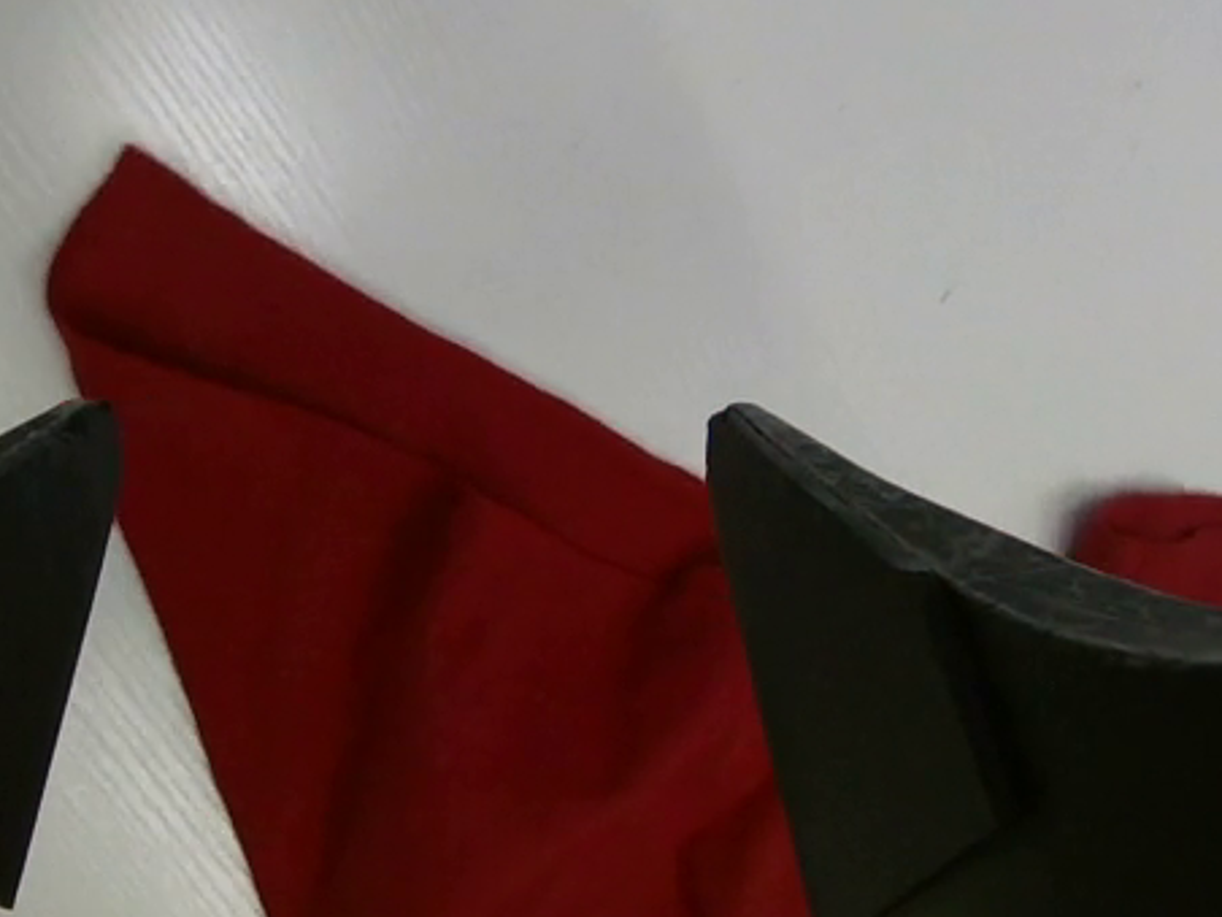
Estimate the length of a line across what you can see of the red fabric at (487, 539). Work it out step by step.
Real span ≈ 17.4 cm
Endpoints: (167, 642), (688, 475)
Span in pixels = √((688 − 167)² + (642 − 475)²) = 547 px
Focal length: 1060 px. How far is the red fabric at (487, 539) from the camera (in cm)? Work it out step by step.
Depth = focal length × real span ÷ span in pixels = 1060 × 17.4 ÷ 547 = 33.7 cm
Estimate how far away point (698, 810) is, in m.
0.362
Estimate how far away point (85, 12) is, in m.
0.295
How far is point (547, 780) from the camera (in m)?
0.338
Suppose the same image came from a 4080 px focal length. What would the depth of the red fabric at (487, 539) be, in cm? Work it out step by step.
Depth = focal length × real span ÷ span in pixels = 4080 × 17.4 ÷ 547 = 129.8 cm
